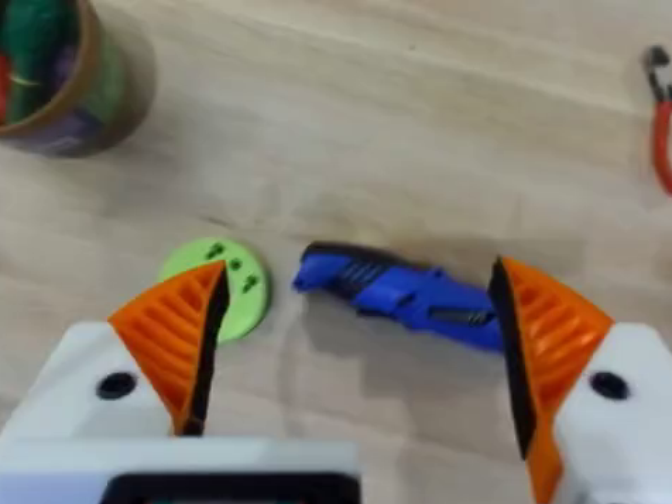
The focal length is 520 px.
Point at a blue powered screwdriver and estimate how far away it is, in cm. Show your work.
Location: (404, 294)
Edge pixels: (395, 320), (412, 263)
Size in pixels = sqrt((412 - 395)^2 + (320 - 263)^2) = 59 px
Real size: about 4.6 cm
Depth = focal length * real size / size in pixels = 520 * 4.6 / 59 = 40.5 cm
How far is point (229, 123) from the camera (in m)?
0.45
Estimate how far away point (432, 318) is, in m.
0.39
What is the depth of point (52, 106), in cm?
35.1
